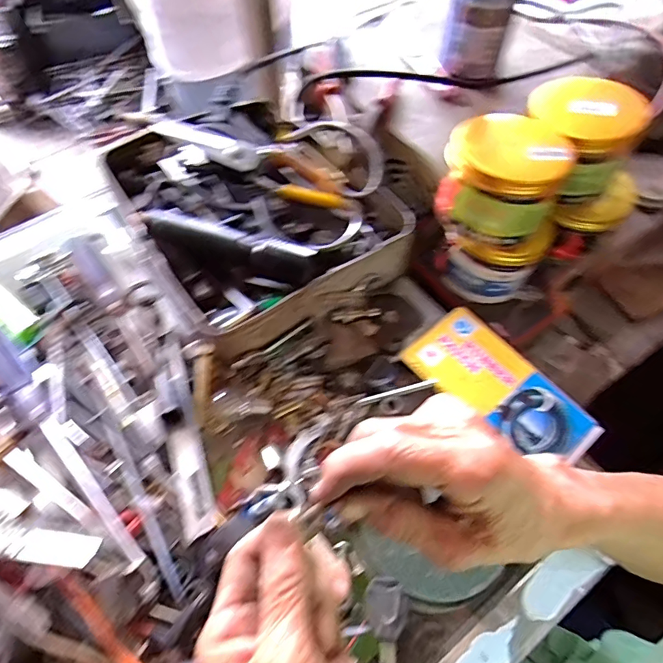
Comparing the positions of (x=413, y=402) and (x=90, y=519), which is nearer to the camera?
(x=90, y=519)

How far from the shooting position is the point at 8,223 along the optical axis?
32.78 inches

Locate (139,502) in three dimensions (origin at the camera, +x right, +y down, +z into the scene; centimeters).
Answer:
(-13.2, 11.8, 32.0)

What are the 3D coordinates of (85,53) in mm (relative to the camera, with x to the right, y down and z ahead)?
(-1040, -1176, 1965)

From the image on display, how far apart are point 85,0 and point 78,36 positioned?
0.444 feet

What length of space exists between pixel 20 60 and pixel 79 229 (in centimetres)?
194.7

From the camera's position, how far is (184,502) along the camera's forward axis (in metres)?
0.315

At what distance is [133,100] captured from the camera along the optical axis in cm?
187.7

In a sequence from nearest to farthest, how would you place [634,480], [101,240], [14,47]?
[634,480]
[101,240]
[14,47]

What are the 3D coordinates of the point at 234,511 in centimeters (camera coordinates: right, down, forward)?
(-6.9, 12.8, 32.9)

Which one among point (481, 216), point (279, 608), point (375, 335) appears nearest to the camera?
point (279, 608)

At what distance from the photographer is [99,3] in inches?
73.16

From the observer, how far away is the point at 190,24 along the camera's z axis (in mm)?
862

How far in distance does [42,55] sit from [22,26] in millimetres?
140

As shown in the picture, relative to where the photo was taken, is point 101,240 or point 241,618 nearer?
point 241,618

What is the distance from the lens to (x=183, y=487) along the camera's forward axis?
31.9cm

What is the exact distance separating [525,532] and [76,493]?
0.274 meters

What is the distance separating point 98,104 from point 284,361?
2.016 metres

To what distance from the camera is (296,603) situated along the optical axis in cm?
20.0

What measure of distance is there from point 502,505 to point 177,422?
0.236m

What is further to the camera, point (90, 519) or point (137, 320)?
point (137, 320)

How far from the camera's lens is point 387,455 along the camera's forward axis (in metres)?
0.194

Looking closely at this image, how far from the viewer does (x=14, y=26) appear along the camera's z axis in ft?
6.192
